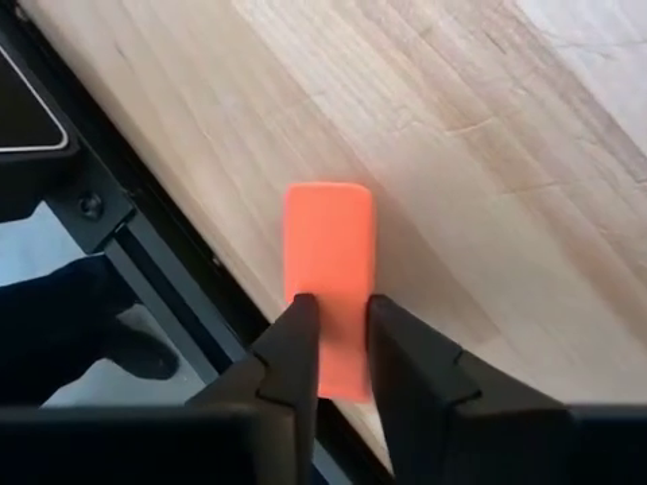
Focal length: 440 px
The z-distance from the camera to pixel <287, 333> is eight centimetres.
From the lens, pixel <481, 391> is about six centimetres away.
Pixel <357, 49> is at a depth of ten centimetres.
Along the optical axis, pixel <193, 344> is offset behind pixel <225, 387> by six centimetres.
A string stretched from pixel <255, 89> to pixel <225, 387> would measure seven centimetres.
